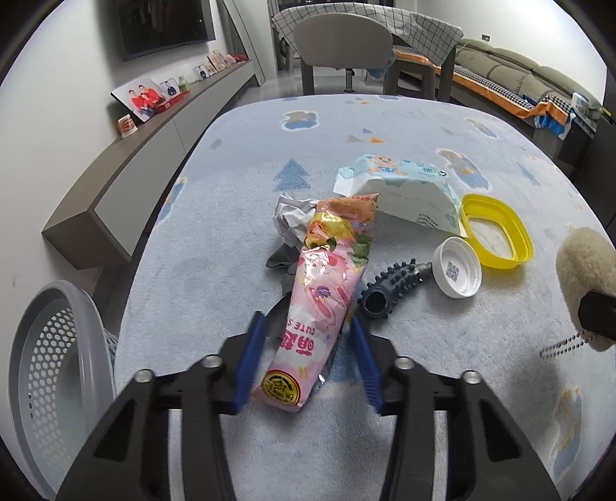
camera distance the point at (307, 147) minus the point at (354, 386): 14.2cm
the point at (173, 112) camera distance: 68.5cm
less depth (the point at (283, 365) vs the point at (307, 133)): The point at (283, 365)
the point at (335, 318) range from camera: 10.7cm
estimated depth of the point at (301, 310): 10.2cm
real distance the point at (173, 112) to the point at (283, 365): 100.0cm
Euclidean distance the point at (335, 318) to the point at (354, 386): 4.1cm
